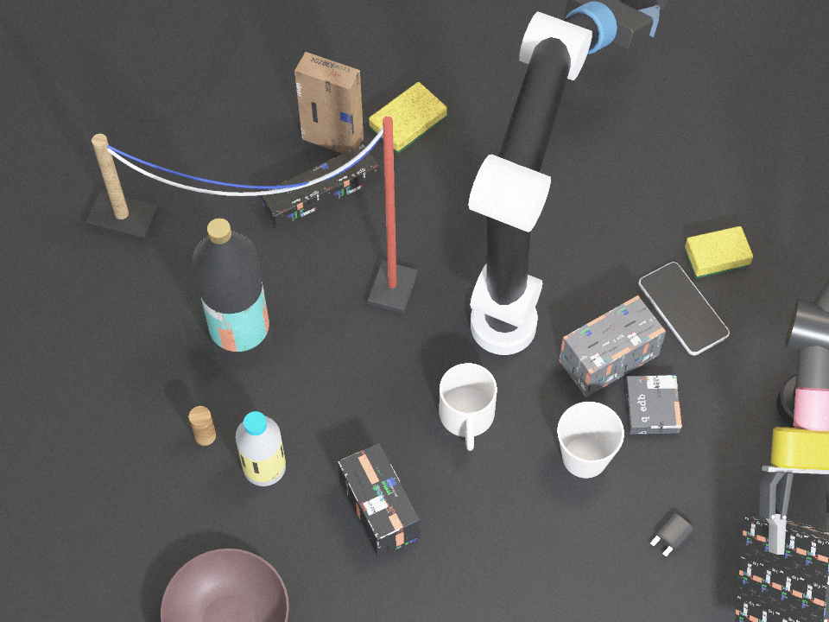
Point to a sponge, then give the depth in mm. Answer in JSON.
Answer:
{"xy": [410, 116], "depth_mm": 2549}

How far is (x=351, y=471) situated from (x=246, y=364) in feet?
0.869

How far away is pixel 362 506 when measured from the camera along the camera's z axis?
86.18 inches

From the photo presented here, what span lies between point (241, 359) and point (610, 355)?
1.756 ft

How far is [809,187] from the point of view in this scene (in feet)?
8.257

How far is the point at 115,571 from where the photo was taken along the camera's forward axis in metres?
2.222

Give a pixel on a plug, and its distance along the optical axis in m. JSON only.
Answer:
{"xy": [673, 533], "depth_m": 2.226}

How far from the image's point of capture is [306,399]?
2.345 metres

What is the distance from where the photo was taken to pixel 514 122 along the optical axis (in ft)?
6.924

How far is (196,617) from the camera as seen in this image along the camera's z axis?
218.5 centimetres

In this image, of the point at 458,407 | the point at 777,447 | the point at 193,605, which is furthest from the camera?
the point at 458,407

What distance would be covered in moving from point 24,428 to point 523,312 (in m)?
0.736

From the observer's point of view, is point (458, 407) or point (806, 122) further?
point (806, 122)

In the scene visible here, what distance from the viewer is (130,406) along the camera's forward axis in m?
2.340

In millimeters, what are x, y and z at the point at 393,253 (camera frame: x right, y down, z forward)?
(-30, -83, 2327)

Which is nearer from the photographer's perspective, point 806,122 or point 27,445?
point 27,445

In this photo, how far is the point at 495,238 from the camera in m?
2.101

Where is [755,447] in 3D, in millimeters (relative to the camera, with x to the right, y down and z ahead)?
(487, 194, 2308)

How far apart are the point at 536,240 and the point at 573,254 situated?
6.1 cm
